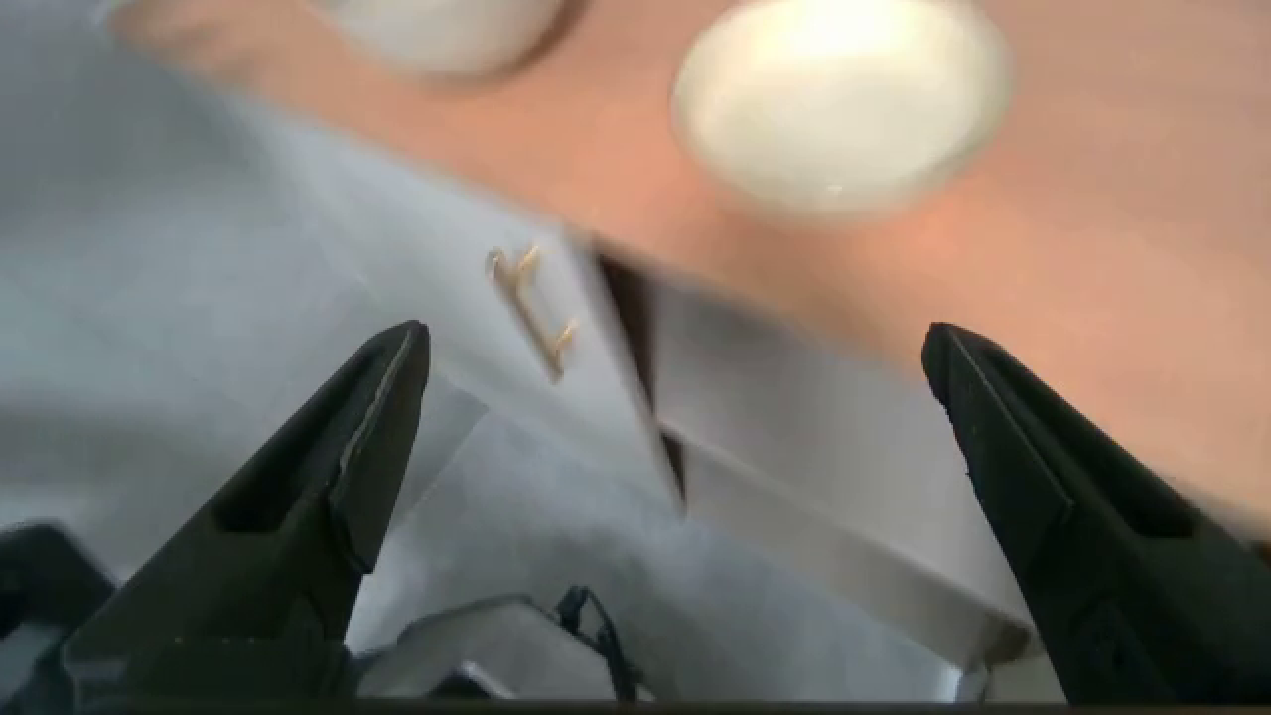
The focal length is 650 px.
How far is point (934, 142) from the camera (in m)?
0.290
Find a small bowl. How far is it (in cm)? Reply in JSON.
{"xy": [841, 98], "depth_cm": 31.4}
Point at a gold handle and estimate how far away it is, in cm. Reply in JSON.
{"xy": [509, 275], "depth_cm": 43.9}
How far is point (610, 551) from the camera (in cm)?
98.4
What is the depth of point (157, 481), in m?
0.706
